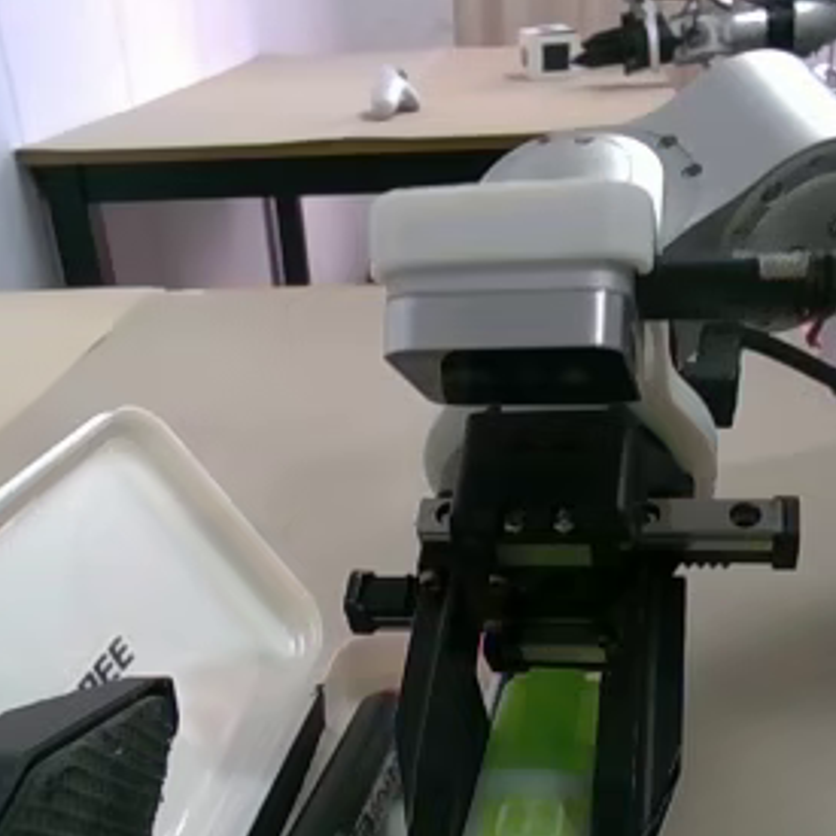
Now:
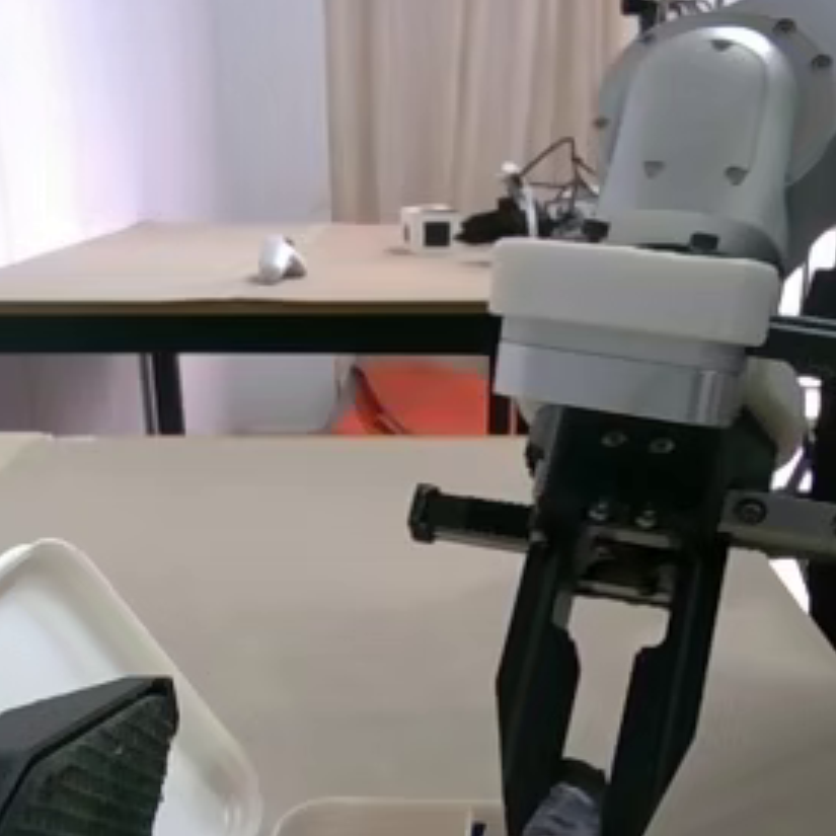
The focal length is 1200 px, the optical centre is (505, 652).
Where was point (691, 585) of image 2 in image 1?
moved
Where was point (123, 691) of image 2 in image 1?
on the gripper
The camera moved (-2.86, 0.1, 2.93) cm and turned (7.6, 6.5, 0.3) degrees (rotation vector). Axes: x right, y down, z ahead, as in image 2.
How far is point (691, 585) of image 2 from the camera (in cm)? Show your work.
Same point in image 1: it moved, so can't triangulate
Depth by eye ≈ 25.3 cm
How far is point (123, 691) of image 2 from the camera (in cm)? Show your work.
Same point in image 1: it moves with the camera, so can't triangulate
Depth by eye ≈ 9.7 cm
